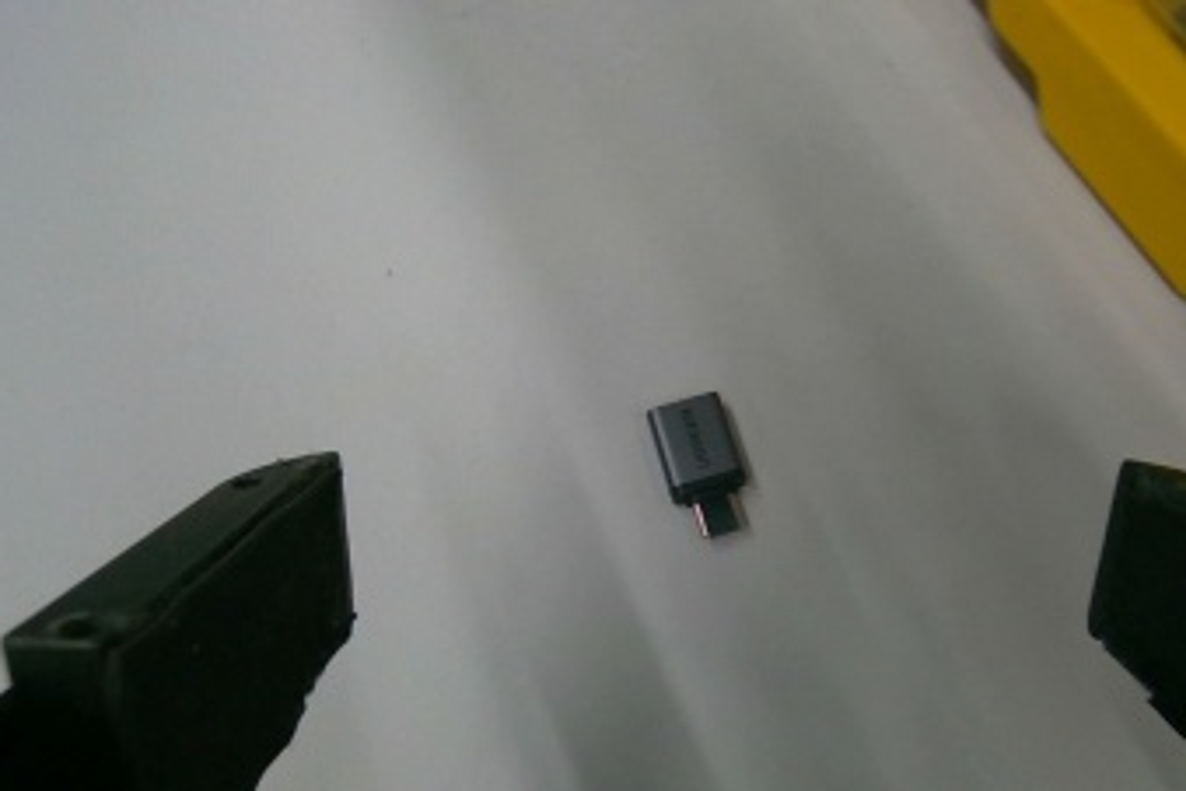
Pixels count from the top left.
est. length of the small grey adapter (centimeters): 3
